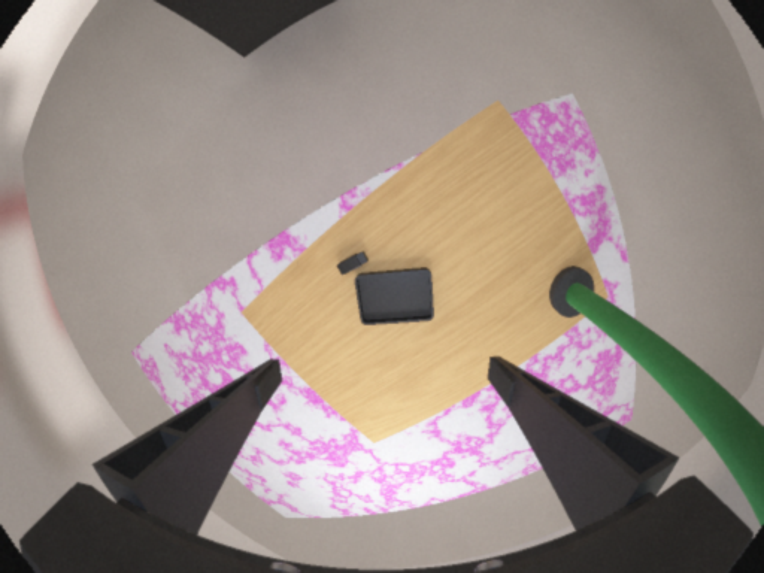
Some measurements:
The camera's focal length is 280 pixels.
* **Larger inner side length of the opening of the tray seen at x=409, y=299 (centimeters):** 11.1
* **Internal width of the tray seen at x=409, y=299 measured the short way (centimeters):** 7.6
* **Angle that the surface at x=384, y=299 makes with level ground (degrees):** 0
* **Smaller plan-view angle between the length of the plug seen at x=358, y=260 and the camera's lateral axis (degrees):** 28
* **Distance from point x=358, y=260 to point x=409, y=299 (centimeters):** 10.2
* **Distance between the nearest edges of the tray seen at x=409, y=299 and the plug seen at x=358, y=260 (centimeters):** 1.1
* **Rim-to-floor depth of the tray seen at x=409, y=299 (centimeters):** 1.3
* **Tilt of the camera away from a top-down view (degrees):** 19
